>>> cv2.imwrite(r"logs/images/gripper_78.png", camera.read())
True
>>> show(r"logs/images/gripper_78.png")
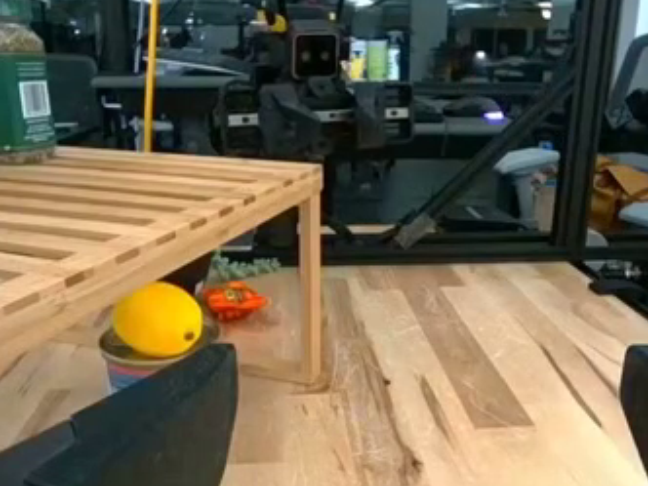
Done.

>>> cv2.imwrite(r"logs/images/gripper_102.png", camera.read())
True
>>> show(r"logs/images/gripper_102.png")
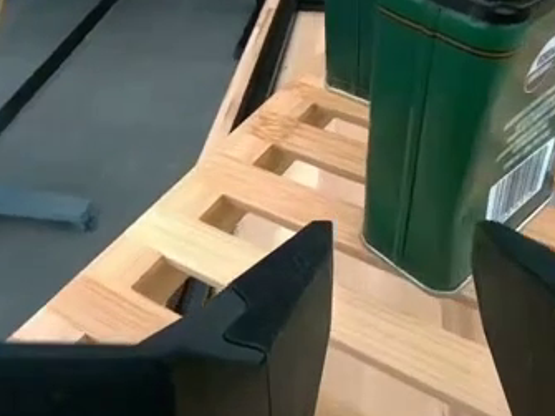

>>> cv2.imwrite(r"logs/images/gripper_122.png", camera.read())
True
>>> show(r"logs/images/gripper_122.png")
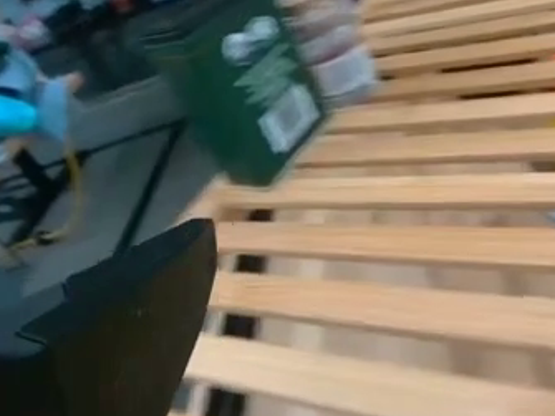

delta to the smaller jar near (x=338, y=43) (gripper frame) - left 1.2cm / up 1.8cm / forward 17.4cm
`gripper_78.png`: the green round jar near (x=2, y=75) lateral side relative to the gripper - left
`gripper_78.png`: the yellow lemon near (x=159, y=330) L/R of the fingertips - left
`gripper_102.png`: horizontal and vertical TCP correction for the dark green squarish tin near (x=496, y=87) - right 1.9cm / up 3.3cm
